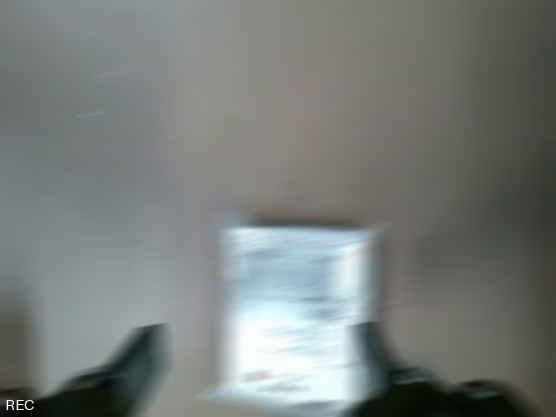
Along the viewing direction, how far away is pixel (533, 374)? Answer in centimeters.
Close to 17.7 centimetres.
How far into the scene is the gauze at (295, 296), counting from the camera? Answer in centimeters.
I'd say 17.8 centimetres.
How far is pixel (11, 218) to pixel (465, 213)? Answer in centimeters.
My estimate is 27.4 centimetres.
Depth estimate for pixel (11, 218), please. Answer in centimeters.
Looks like 21.6 centimetres.
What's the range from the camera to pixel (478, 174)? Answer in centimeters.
That's 17.2 centimetres.
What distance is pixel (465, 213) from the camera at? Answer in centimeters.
The camera is 17.5 centimetres from pixel (465, 213).
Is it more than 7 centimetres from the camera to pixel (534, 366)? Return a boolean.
True
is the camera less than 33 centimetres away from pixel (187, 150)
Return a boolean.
True
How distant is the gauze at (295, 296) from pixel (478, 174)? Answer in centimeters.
I get 11.4 centimetres.
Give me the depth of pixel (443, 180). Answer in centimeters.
17.5 centimetres from the camera.
